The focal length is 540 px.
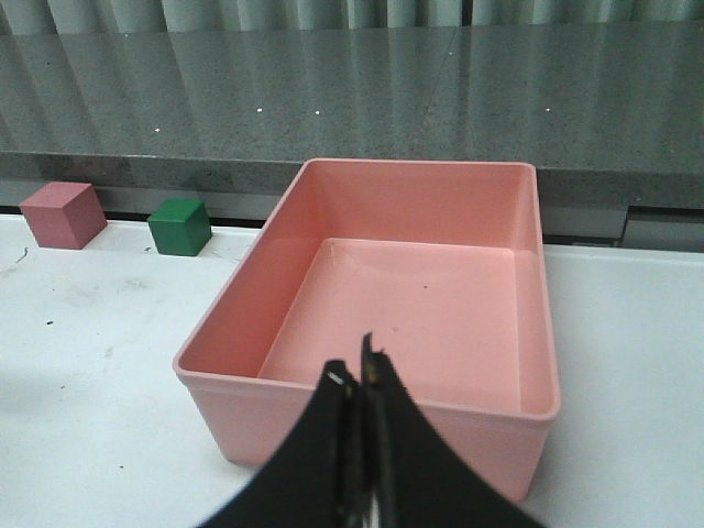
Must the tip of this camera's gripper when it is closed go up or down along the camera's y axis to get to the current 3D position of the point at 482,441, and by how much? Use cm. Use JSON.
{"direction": "down", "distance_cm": 8.0}

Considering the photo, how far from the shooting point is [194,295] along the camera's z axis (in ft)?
1.890

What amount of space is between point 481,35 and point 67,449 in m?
0.918

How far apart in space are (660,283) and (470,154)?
0.744 feet

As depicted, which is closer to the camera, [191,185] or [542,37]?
[191,185]

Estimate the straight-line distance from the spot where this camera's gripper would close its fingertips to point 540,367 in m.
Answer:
0.271

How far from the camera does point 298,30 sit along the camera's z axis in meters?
1.146

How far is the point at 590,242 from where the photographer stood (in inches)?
23.62

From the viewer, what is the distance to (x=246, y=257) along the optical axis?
17.42 inches

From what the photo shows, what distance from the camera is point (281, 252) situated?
1.678 feet

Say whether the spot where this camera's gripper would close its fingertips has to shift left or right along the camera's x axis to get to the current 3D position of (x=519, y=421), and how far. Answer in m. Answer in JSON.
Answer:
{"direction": "right", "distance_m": 0.091}

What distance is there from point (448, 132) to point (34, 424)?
51.1cm

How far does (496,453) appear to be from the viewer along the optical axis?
32.4cm

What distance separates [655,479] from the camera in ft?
1.213

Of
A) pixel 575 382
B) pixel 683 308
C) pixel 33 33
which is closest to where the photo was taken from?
pixel 575 382

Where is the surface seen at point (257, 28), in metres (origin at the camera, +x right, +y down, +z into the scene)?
(-0.199, -0.490, 1.197)

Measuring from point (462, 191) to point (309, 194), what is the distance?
6.37 inches

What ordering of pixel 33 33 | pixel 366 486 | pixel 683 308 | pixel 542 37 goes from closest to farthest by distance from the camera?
pixel 366 486, pixel 683 308, pixel 542 37, pixel 33 33

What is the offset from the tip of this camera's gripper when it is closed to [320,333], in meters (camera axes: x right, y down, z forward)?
(-0.029, 0.045, 0.389)

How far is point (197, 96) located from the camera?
0.827m

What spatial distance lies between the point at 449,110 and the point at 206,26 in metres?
0.768

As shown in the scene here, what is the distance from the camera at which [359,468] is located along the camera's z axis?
0.100 m

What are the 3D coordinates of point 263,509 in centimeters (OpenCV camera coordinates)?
(-1.0, 3.1, 6.5)

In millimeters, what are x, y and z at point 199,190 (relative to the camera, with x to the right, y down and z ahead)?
(-182, -74, 664)

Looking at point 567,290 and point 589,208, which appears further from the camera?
point 589,208

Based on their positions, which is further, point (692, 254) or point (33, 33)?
point (33, 33)

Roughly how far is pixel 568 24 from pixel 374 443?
3.623 feet
